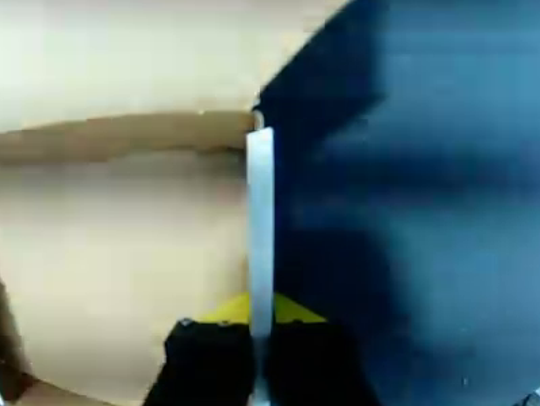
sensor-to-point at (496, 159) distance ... 0.106 m.
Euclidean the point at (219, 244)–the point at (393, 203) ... 0.068 m.
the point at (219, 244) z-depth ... 0.106 m.
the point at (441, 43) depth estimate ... 0.099 m.
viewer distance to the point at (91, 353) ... 0.108 m.
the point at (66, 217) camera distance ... 0.101 m.
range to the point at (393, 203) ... 0.103 m.
